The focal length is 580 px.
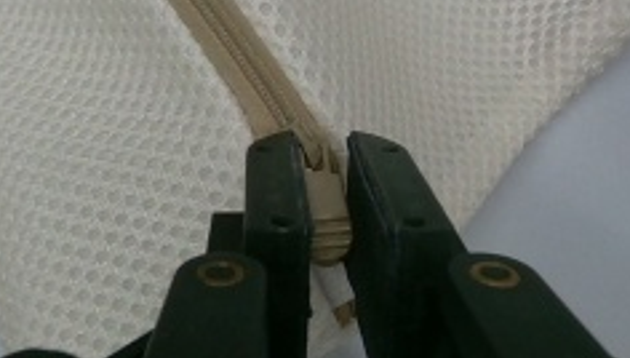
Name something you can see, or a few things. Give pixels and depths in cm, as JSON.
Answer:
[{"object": "zipper", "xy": [214, 12], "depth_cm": 10.9}]

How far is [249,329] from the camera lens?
61 mm

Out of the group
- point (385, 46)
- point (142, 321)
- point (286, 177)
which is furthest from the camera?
point (385, 46)

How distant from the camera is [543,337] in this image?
0.061 metres

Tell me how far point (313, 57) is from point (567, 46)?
0.075 meters

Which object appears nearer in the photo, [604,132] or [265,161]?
[265,161]

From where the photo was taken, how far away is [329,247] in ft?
0.303

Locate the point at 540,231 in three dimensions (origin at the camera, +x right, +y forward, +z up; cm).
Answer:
(5.4, 14.6, -1.2)

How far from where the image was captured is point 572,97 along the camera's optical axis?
0.149m

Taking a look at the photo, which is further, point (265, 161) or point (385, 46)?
point (385, 46)

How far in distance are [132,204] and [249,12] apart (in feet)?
0.149

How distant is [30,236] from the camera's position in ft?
0.405

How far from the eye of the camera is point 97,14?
4.98 inches

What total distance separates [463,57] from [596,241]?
55 millimetres

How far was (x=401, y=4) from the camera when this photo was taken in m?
0.151

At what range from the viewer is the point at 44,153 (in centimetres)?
12.7

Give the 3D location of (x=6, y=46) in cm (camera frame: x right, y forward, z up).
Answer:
(-7.8, 13.9, 3.3)

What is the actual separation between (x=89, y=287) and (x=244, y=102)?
0.162 ft
